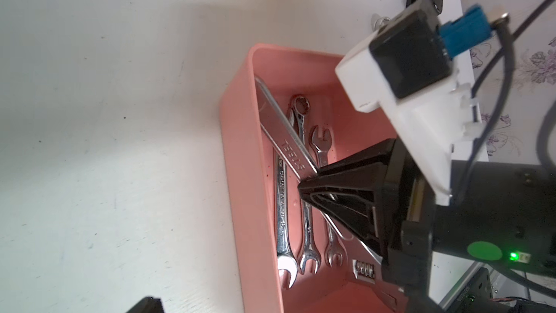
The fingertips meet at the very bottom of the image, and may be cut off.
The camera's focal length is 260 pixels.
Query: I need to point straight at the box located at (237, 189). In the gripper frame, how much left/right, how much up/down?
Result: Left 0.042 m, down 0.027 m
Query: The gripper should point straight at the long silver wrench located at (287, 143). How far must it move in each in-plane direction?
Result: Left 0.000 m, up 0.004 m
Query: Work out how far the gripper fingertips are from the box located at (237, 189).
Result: ~0.127 m
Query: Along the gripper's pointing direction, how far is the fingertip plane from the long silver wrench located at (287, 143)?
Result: ~0.134 m
